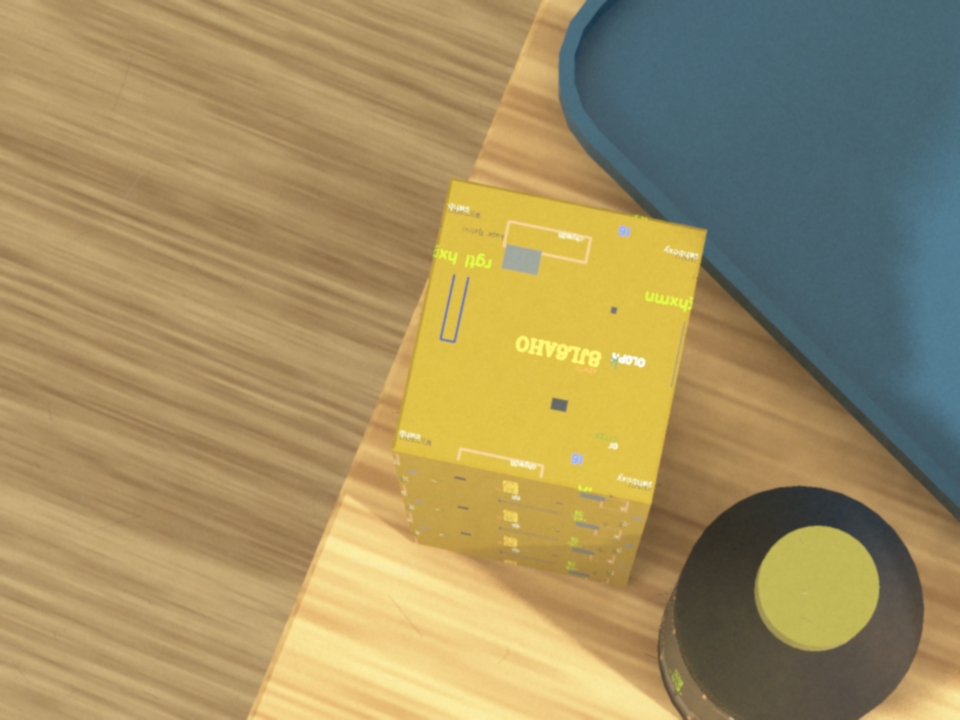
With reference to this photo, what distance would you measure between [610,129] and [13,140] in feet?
2.640

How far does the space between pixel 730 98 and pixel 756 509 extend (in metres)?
0.194

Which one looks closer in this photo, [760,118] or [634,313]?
[634,313]

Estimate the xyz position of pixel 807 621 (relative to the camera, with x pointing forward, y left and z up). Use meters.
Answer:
(0.864, -0.081, -0.065)

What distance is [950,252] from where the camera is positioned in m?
1.060

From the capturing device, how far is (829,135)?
41.98 inches

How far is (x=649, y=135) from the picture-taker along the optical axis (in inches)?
42.00

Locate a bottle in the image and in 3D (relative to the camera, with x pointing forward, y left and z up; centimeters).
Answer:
(791, 612), at (86.4, -7.7, -6.2)

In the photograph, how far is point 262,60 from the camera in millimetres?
1825

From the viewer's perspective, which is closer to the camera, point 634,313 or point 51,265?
point 634,313

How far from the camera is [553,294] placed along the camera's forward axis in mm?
863

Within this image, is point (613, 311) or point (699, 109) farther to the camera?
point (699, 109)

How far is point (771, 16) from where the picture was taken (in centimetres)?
107.3

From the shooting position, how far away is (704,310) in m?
1.061

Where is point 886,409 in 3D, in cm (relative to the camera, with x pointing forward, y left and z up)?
(105.2, -12.2, -1.5)

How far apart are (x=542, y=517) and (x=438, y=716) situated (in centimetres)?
13.6

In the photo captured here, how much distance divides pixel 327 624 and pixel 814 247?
186 millimetres

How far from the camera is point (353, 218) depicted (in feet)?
5.940
